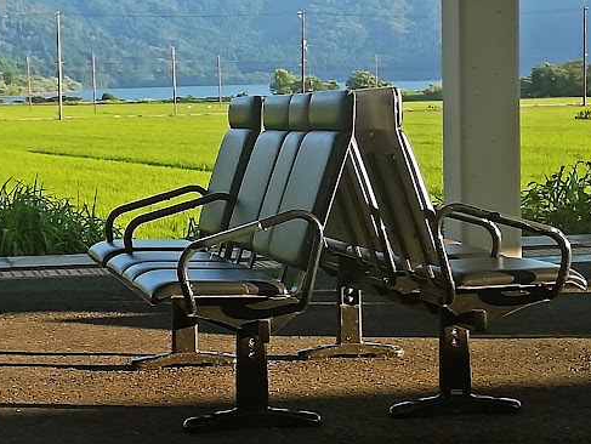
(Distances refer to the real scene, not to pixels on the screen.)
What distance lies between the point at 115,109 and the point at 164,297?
242 inches

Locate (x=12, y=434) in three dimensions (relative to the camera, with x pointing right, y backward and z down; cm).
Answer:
(-85, -412, 64)

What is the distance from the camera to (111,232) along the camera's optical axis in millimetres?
5584

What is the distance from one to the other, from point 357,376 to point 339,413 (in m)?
0.61

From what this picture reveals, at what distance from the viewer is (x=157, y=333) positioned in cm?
596

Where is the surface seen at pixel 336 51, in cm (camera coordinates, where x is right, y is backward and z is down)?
(30, -1022, -126)

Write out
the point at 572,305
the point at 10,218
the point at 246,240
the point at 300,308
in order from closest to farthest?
the point at 300,308 < the point at 246,240 < the point at 572,305 < the point at 10,218

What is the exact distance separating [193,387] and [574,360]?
4.81 feet

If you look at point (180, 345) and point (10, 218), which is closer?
point (180, 345)

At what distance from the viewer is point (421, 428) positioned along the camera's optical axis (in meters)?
4.20

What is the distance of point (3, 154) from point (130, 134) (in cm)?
94

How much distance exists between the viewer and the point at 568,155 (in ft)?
35.1

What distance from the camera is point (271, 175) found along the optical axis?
4917mm

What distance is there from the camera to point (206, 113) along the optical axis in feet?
33.6

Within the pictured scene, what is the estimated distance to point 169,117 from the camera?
10158 millimetres

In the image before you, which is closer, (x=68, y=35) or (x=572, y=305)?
(x=572, y=305)

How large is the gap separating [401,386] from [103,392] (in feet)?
3.38

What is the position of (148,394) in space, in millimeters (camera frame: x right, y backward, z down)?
(-501, -4705, 590)

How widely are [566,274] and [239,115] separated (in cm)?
182

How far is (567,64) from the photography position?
10.8 meters

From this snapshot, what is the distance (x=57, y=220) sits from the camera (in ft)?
30.1

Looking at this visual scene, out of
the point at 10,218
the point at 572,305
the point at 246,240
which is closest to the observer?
the point at 246,240

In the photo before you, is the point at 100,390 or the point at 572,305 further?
the point at 572,305
